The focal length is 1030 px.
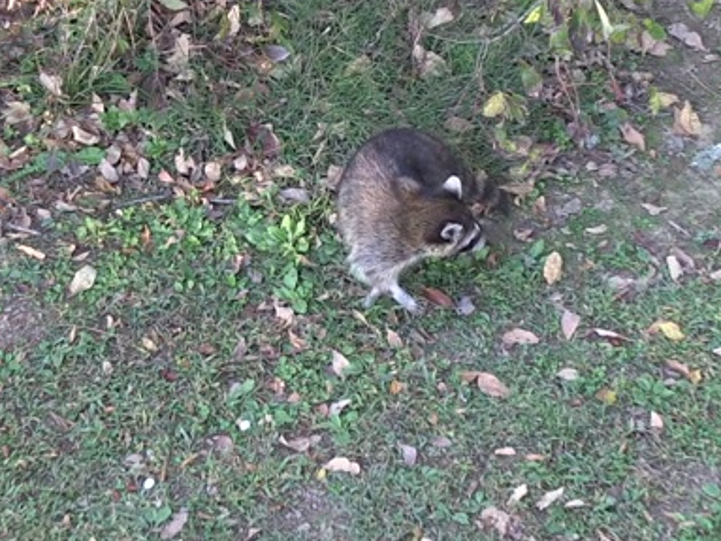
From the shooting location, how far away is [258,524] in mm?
3606

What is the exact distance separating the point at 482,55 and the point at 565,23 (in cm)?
127

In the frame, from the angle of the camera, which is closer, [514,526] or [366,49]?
[514,526]

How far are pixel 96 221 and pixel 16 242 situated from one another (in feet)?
1.17

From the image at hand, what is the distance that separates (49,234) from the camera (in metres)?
4.39

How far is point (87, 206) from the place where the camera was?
452 centimetres

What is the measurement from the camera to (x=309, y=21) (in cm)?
526

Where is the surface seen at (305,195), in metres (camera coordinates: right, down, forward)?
(-0.25, -0.34, 4.66)

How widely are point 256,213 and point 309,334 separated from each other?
2.23 feet

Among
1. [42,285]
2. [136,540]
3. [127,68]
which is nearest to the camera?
[136,540]

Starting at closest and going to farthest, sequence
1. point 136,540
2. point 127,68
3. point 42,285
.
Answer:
1. point 136,540
2. point 42,285
3. point 127,68

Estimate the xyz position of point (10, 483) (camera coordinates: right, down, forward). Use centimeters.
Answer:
(-125, 76, 360)

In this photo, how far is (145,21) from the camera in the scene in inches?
198

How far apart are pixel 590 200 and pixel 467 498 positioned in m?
1.68

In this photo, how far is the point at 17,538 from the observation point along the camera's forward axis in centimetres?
347

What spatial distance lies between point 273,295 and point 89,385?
2.80 ft

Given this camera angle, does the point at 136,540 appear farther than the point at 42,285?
No

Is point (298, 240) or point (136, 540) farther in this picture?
point (298, 240)

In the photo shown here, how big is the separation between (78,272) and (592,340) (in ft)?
7.01

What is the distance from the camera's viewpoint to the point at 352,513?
366 cm

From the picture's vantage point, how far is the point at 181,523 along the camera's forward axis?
11.7 ft

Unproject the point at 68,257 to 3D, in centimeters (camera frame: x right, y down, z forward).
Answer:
(-124, -6, 431)

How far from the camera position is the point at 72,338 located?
4.04m
